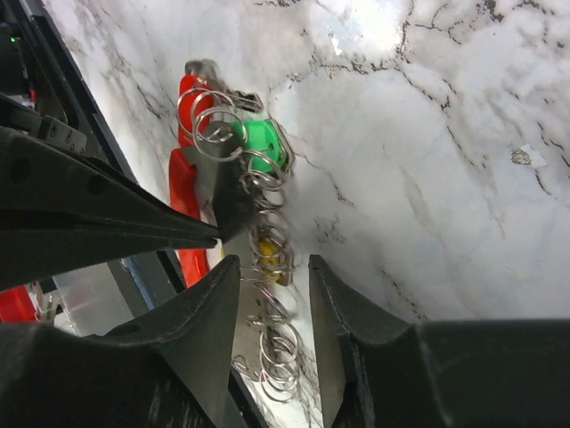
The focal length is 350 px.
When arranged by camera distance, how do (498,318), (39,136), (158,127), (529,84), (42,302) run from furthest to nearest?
(42,302) → (158,127) → (39,136) → (498,318) → (529,84)

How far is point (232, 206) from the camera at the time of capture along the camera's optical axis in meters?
0.178

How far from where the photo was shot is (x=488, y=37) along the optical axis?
87mm

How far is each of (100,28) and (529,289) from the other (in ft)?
0.913

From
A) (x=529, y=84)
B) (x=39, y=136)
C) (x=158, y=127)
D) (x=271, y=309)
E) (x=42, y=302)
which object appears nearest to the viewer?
(x=529, y=84)

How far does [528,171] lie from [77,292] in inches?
24.06

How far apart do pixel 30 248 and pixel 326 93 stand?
0.111 m

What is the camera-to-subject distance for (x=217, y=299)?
101mm

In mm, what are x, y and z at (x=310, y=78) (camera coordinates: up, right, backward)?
(50, 8, -128)

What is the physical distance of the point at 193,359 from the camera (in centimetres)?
7.7

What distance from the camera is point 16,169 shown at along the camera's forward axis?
97 mm

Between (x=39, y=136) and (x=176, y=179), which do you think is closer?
(x=39, y=136)

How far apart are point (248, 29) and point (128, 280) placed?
281 mm

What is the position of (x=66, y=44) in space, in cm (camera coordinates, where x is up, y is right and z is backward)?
(14.0, -18.0, -28.2)

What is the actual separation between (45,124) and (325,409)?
151mm

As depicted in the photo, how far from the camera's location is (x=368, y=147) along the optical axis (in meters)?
0.120

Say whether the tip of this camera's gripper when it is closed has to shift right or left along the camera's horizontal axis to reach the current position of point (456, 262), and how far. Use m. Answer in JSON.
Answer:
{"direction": "right", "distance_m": 0.060}

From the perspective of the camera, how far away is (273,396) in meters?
0.218

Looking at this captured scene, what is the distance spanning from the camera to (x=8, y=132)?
0.092m

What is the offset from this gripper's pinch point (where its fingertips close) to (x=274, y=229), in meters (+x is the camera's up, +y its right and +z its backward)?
(0.013, 0.000, -0.018)

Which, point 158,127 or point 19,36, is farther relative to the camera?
point 19,36

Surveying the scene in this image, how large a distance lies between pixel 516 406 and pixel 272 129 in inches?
5.09

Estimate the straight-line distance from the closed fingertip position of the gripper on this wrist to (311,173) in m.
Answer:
0.041

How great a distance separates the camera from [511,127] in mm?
89

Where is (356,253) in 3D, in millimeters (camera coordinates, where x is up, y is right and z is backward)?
(-15, 27, -137)

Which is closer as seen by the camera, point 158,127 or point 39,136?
point 39,136

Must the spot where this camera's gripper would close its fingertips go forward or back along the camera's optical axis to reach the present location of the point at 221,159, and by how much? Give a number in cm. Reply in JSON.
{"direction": "forward", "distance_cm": 2.0}
